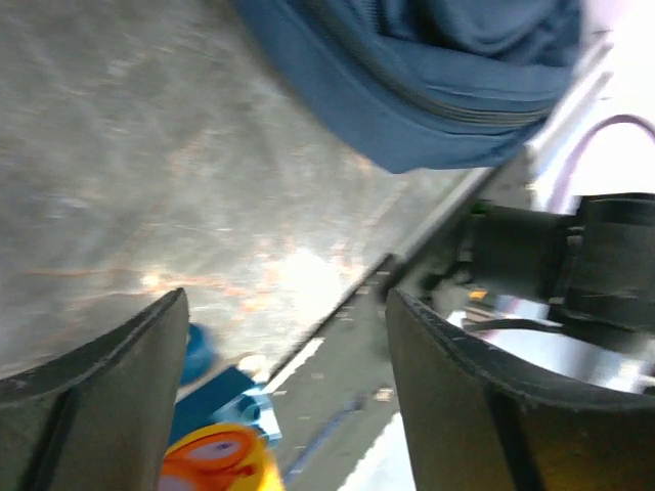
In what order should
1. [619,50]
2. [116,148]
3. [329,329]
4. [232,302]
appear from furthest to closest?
[619,50] > [329,329] > [232,302] > [116,148]

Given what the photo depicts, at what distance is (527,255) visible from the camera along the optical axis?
0.29m

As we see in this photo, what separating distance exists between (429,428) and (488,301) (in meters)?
0.30

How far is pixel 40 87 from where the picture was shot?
13.8 centimetres

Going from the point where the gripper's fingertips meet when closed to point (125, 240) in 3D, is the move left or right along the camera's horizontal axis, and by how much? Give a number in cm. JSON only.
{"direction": "left", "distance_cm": 6.6}

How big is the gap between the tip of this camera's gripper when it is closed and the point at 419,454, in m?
0.06

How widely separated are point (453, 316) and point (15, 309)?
0.971 feet

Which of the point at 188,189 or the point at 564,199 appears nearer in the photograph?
the point at 188,189

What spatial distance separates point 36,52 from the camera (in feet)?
0.45

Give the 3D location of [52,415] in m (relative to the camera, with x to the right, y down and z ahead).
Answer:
(-0.040, 0.025, 0.061)

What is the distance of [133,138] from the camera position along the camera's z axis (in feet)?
0.53

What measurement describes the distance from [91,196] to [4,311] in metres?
0.05

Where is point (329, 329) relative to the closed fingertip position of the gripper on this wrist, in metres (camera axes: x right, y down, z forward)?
(0.014, 0.031, 0.114)

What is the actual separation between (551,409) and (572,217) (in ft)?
0.84

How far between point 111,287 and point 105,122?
6.3 cm

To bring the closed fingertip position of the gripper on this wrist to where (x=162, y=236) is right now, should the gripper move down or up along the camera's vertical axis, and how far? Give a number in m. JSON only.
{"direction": "up", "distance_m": 0.023}

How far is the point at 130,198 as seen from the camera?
0.17 m

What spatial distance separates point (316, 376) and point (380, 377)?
0.200ft

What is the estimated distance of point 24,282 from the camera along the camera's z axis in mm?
145

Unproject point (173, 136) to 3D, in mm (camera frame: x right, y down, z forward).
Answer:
(-62, -44, 174)

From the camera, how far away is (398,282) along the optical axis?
0.29m

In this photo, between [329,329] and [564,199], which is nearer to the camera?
[329,329]

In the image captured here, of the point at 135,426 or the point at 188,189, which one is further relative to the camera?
the point at 188,189

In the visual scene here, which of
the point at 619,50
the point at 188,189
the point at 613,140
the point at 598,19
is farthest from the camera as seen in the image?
the point at 613,140

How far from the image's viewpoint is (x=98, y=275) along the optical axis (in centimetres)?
16.3

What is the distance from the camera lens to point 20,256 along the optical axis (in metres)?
0.14

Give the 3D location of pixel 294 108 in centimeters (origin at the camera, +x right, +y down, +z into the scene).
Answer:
(-1.6, -6.6, 21.3)
